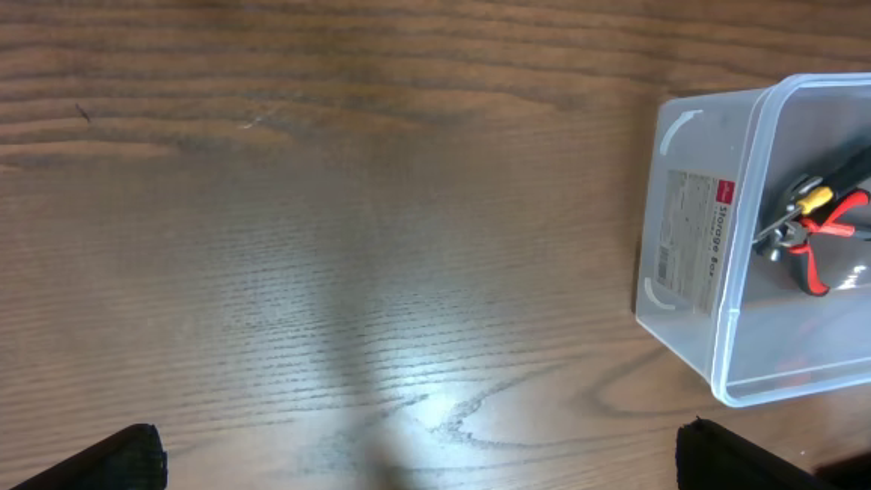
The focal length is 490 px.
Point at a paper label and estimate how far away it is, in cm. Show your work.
Pixel: (693, 235)
Edges: (685, 297), (702, 175)
Apparent span = √((702 − 685)² + (297 − 175)²) = 123 px
Physical span ≈ 7.6 cm
Depth = focal length × physical span / apparent span = 490 × 7.6 / 123 = 30.3 cm
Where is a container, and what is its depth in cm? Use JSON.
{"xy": [776, 344], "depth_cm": 42.1}
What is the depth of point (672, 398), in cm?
41.0
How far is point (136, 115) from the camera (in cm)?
25.2
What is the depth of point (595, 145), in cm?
32.1
